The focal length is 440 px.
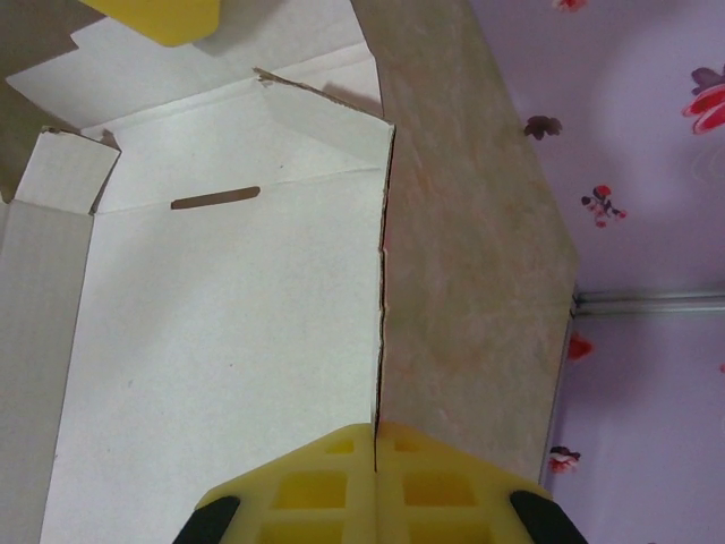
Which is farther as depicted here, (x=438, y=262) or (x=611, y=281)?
(x=611, y=281)

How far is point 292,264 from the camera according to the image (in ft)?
0.462

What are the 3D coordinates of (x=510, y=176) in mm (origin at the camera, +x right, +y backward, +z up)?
(160, -488, 107)

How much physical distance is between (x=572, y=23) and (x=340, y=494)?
50.1 centimetres

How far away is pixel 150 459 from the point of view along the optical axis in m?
0.147

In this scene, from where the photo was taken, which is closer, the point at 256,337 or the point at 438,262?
the point at 256,337

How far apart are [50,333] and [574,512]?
0.588 meters

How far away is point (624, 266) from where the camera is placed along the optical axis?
62.8cm

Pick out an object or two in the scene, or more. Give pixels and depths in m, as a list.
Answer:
- paper box (227,340): 0.145 m

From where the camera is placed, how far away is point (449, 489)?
71mm

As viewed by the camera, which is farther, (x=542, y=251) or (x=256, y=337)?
(x=542, y=251)

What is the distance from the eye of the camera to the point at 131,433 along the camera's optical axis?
15.2 cm

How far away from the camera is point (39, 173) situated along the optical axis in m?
0.158

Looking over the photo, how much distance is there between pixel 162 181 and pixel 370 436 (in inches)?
5.22

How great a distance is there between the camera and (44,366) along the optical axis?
0.527 ft

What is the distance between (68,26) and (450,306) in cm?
30.0

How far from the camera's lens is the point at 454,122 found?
1.329 ft

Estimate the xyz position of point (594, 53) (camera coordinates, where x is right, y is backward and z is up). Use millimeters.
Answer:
(231, -442, 222)
